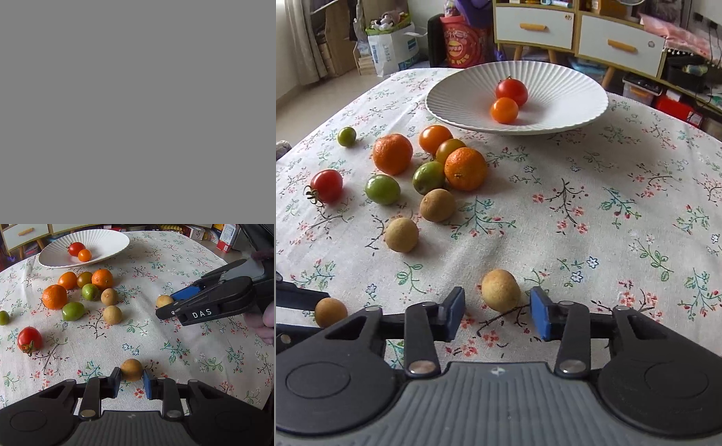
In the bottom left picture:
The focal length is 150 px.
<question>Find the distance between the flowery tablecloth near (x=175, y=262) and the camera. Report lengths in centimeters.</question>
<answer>Looks like 33 centimeters.</answer>
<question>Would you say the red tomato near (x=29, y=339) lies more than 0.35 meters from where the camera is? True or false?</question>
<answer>false</answer>
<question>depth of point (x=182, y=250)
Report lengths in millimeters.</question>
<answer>It's 383 millimeters away.</answer>
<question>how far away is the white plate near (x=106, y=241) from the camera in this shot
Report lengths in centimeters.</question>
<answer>I'd say 31 centimeters.</answer>
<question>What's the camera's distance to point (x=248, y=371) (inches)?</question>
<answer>Maybe 7 inches.</answer>
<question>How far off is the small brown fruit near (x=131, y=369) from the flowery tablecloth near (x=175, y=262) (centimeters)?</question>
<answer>Close to 30 centimeters.</answer>
